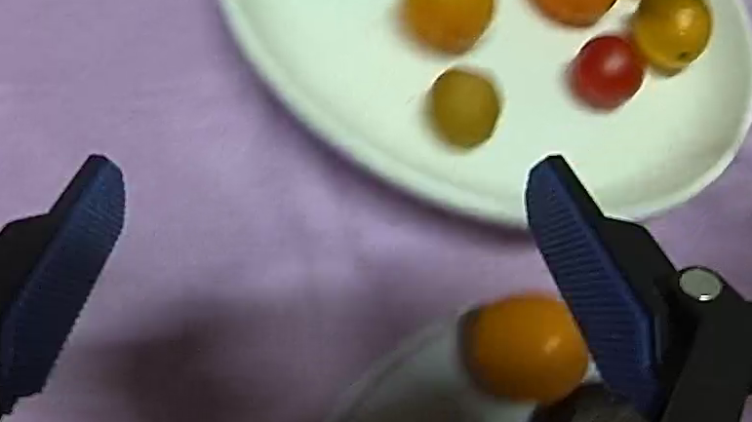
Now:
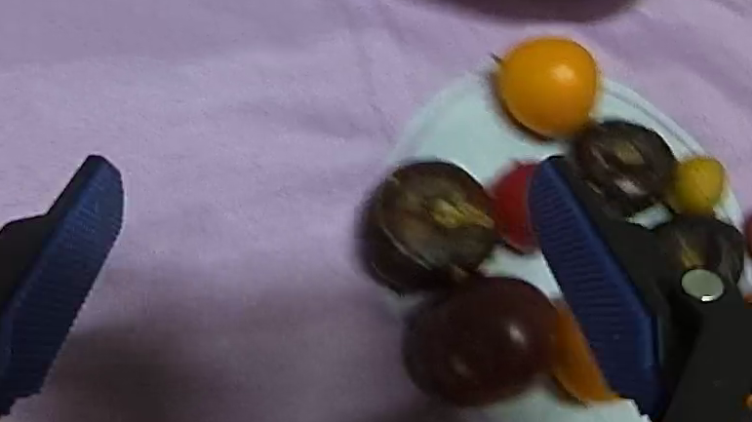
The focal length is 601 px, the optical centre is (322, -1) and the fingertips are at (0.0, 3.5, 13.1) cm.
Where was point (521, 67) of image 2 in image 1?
[497, 331]
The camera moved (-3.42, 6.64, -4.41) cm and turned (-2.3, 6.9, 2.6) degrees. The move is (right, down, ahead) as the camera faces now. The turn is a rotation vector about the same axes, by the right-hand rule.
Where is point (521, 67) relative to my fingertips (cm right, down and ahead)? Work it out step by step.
Match in image 1: (497, 331)
Lens distortion: too large to triangulate
Depth ≈ 20.3 cm
Right of the camera ≈ 7.0 cm
Down from the camera ≈ 2.4 cm
From the fingertips = (right, down, depth) - fingertips = (7.0, 2.4, 20.3) - (0.0, 3.5, 13.1) = (7.0, -1.1, 7.2) cm
Is that point where the fingertips would close? no
